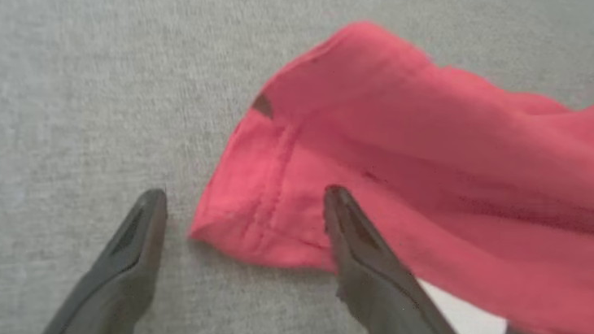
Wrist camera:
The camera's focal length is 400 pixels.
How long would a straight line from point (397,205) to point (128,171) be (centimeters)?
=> 7.6
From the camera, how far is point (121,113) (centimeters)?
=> 11.5
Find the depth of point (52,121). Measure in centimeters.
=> 10.6
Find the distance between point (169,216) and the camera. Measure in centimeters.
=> 10.3
